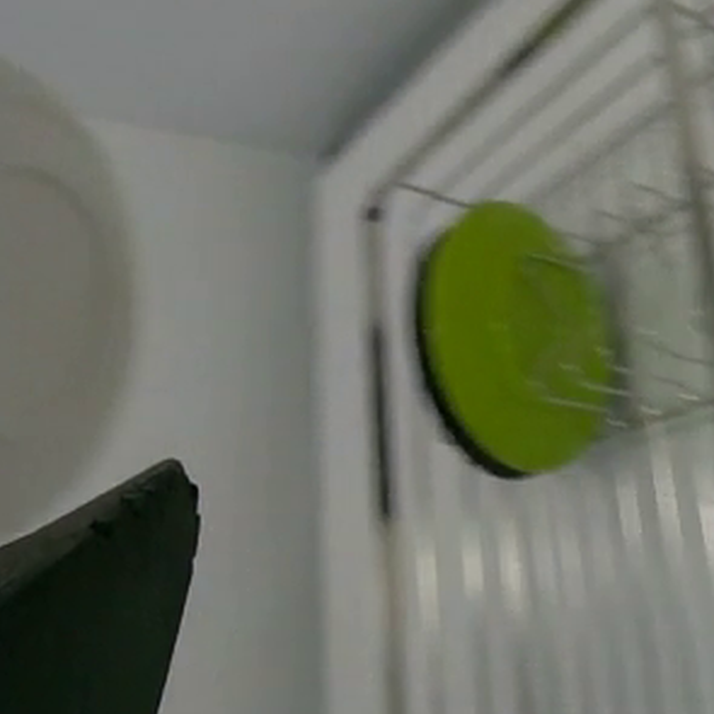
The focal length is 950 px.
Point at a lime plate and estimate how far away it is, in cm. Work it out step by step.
Pixel: (516, 337)
Edge pixels: (481, 201), (549, 471)
Size in the image = √((549 - 481)² + (471 - 201)²) = 278 px
Actual size ≈ 14.6 cm
Distance from the camera = focal length × actual size / size in the image = 950 × 14.6 / 278 = 49.9 cm
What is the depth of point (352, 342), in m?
0.928
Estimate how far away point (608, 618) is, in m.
0.552
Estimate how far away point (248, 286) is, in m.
1.091
